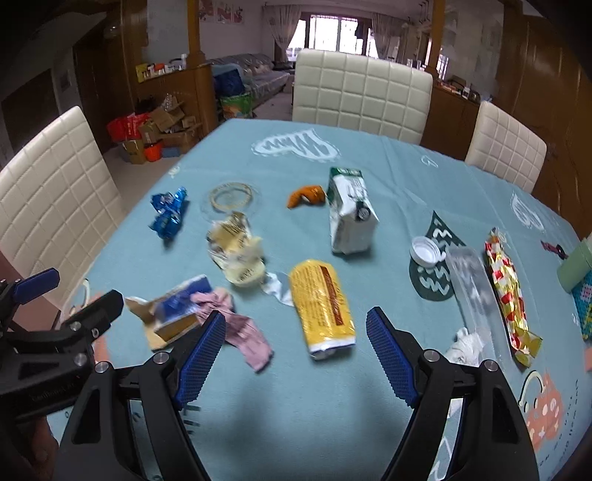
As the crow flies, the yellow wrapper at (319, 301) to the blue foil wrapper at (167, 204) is 21.4 cm.
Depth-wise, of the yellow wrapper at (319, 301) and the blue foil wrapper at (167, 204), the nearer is the yellow wrapper.
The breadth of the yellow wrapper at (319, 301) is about 4.0 cm.
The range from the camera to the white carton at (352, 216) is 19.9 cm.
